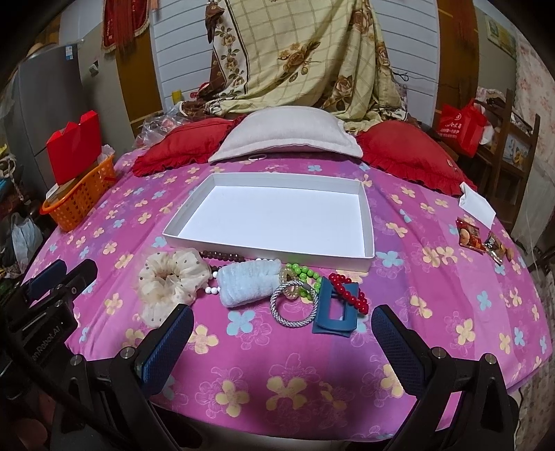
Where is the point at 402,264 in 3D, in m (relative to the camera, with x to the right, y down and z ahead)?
(0.184, 0.027, 0.283)

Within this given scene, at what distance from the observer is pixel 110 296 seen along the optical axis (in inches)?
10.76

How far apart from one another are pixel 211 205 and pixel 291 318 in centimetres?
29.2

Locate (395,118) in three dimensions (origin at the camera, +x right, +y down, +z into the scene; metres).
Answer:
(0.607, -0.673, 0.853)

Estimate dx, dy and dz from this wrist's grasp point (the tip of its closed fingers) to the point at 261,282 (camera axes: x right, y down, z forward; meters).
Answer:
(-0.022, 0.005, 0.118)

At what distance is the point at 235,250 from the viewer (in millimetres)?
307

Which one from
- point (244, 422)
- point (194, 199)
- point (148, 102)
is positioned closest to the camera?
point (244, 422)

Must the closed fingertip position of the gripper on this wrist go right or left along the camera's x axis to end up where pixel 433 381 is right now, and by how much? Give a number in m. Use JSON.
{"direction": "right", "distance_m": 0.051}

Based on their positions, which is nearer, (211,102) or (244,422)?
(244,422)

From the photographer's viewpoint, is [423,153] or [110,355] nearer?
[110,355]

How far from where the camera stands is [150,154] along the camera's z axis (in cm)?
61.1

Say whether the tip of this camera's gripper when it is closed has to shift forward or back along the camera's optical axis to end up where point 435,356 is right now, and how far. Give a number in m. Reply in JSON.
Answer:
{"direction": "back", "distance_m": 0.070}

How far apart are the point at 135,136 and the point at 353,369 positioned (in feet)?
5.94

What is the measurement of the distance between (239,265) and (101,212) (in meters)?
0.55

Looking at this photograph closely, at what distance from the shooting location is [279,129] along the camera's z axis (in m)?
0.52

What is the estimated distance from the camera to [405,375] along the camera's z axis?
2.58 inches

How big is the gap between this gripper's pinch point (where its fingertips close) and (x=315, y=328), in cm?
12.7

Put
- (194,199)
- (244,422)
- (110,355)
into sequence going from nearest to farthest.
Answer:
(244,422)
(110,355)
(194,199)

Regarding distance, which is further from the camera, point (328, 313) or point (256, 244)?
point (256, 244)

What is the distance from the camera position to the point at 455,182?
1.347 feet

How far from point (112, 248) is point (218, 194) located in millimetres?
271

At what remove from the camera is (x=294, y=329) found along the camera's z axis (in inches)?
9.40

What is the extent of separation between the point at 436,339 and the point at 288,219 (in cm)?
30.4

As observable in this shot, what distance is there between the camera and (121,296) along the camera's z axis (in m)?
0.28

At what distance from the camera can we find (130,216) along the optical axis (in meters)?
0.43

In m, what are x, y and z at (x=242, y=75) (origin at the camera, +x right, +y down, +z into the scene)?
(-0.196, -0.908, 0.856)

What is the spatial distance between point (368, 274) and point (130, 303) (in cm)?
36.4
